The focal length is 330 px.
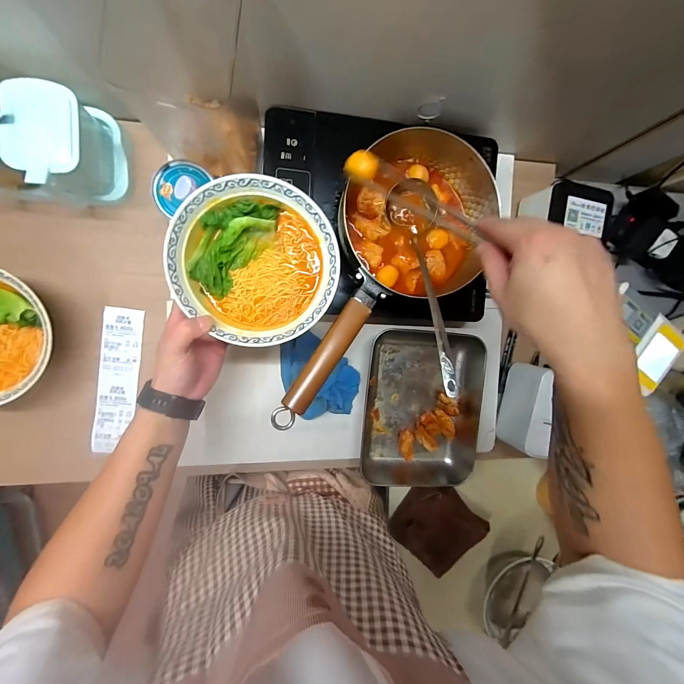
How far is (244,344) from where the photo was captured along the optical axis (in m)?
0.37

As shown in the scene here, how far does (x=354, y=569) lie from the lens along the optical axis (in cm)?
31.8

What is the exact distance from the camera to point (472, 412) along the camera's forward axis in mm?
562

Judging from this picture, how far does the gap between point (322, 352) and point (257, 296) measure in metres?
0.10

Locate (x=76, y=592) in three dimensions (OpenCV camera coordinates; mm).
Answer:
(-237, 224, 292)

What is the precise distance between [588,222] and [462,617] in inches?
32.43

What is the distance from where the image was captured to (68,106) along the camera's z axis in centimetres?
38.8

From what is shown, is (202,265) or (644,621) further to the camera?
(202,265)

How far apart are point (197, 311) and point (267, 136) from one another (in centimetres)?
27.1

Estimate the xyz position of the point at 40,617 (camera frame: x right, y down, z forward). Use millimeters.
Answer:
(-246, 225, 267)

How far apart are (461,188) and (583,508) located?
1.339ft

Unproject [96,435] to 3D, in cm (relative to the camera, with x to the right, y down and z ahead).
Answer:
(-37.8, 14.4, 50.4)

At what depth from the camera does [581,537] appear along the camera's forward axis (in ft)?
0.97

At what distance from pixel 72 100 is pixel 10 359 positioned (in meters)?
0.34

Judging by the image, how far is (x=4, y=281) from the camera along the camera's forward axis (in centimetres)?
41.3

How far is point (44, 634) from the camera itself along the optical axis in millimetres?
257

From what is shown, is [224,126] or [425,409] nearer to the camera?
[224,126]

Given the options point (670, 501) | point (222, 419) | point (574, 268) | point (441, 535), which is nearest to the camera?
point (574, 268)

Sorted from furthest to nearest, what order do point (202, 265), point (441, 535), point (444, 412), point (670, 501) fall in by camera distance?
point (441, 535)
point (444, 412)
point (202, 265)
point (670, 501)

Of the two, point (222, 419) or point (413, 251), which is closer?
point (413, 251)

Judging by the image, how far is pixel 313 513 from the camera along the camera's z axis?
1.341 feet

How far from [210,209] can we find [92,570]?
1.231 ft

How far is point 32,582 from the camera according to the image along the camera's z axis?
294 mm
